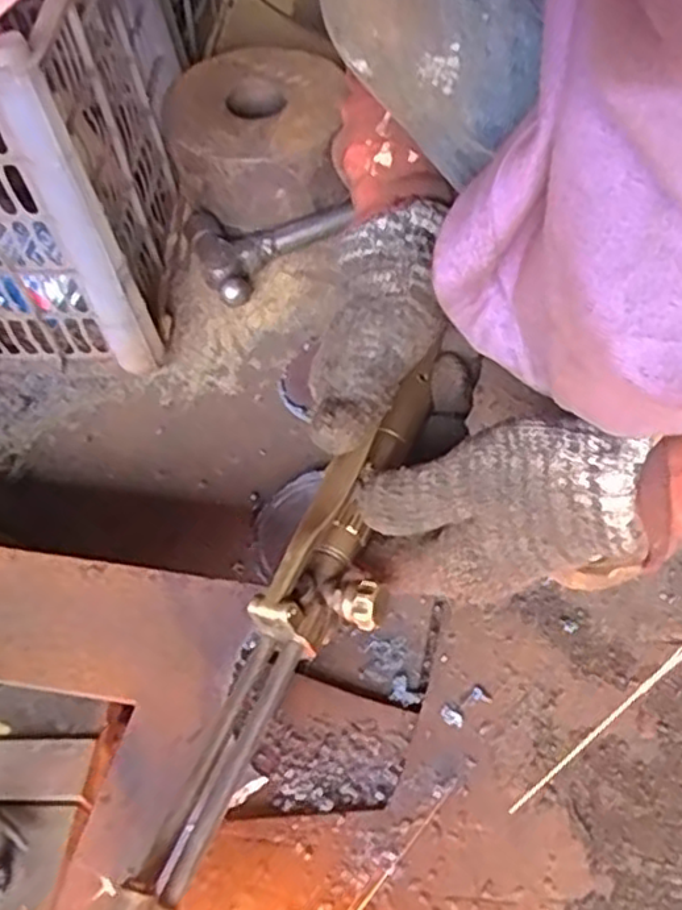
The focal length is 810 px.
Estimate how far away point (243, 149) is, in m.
0.693
